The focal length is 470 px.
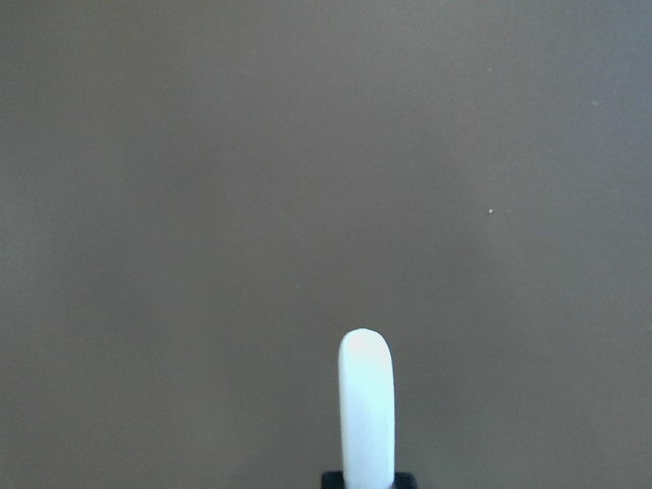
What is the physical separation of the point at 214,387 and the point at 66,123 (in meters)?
0.208

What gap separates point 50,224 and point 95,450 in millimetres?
152

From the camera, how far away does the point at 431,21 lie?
10.65 inches

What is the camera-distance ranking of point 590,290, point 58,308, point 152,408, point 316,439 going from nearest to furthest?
point 590,290 < point 316,439 < point 152,408 < point 58,308

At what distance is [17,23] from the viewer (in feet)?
1.135

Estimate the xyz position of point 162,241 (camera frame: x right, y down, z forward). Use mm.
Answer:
(-104, -1, 298)

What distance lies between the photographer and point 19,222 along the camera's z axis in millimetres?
328

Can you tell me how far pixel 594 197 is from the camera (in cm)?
24.1

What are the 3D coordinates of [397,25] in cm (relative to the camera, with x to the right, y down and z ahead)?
(4.1, -12.7, 27.5)

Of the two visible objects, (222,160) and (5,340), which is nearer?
(222,160)

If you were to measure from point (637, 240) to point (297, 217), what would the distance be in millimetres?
178

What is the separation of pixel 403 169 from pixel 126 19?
0.719ft

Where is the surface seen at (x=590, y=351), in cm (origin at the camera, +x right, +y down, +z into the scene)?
(13.1, 5.4, 23.4)

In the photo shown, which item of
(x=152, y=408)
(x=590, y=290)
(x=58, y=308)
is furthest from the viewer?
(x=58, y=308)

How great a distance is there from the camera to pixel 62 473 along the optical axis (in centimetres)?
30.0

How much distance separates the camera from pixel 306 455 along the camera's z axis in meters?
0.264

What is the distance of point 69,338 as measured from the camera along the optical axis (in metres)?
0.308

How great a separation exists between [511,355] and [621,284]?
0.210 feet

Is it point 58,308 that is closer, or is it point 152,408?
point 152,408

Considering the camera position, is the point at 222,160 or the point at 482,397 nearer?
the point at 482,397

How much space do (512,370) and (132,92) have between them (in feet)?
0.949

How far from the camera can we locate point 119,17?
0.323 m

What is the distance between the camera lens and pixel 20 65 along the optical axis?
13.41 inches
